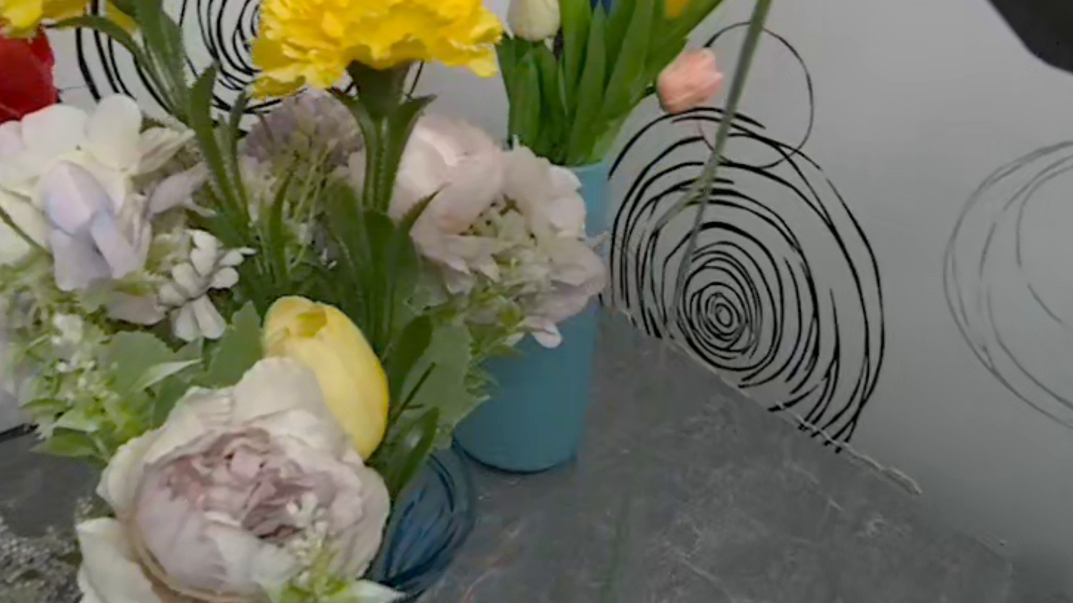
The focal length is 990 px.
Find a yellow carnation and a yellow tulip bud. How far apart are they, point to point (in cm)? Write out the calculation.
Yellow carnation: at (395, 16), depth ≈ 26.2 cm
Yellow tulip bud: at (306, 330), depth ≈ 25.3 cm
Difference across the image ≈ 8.0 cm
Depth difference = 26.2 - 25.3 = 0.9 cm
Total distance = √(difference across the image² + depth difference²) = √(8.0² + 0.9²) = 8.1 cm
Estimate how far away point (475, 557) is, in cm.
62.8
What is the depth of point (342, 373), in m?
0.251
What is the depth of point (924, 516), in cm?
72.2
